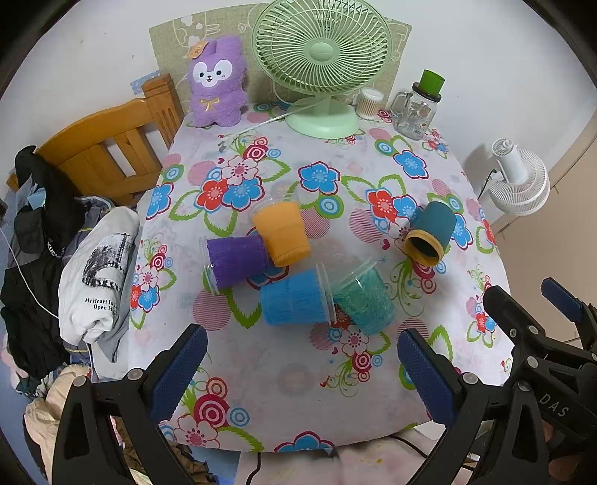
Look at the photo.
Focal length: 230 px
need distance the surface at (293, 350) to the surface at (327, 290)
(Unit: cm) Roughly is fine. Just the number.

10

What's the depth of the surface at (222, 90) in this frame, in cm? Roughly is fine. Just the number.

36

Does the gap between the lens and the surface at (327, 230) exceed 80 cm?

No.

